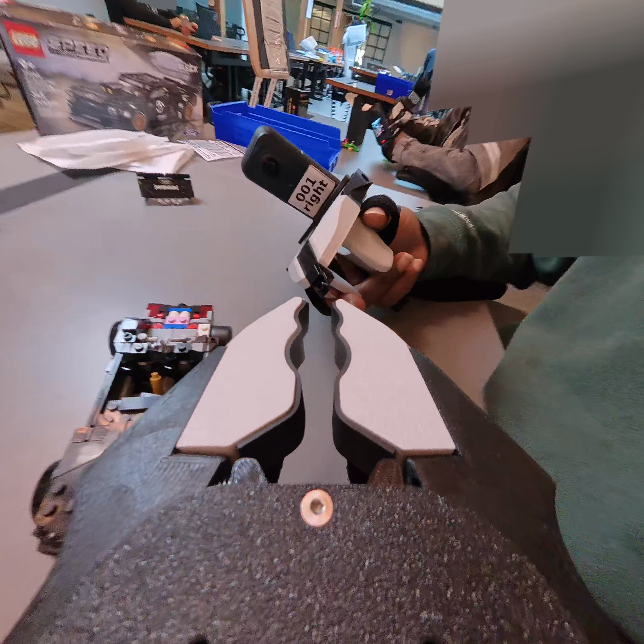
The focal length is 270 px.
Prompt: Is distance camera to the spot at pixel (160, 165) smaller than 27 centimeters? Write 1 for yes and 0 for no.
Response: 0

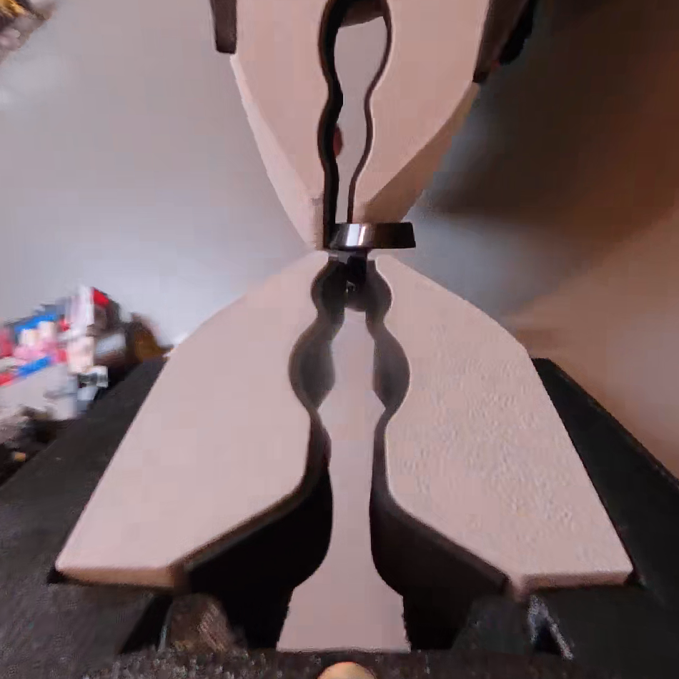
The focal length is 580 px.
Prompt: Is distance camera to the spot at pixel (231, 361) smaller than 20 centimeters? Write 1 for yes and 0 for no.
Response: 1

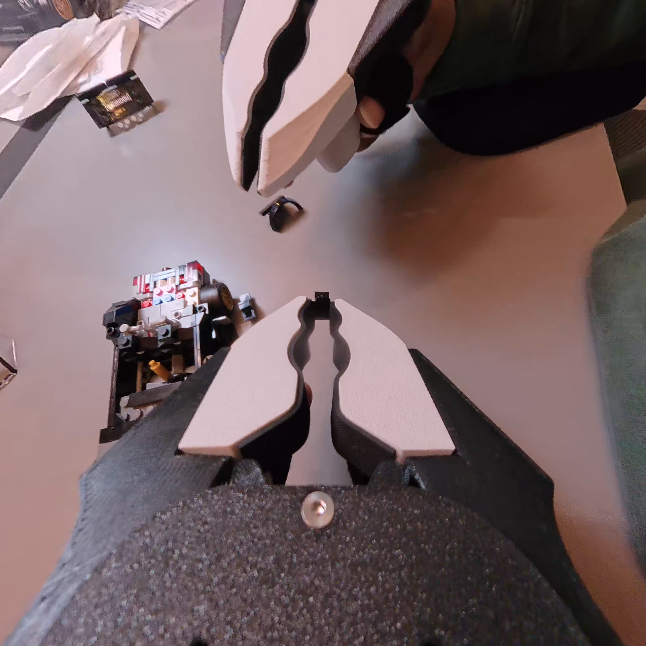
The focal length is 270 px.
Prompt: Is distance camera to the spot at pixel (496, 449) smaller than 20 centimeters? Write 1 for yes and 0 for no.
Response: 1

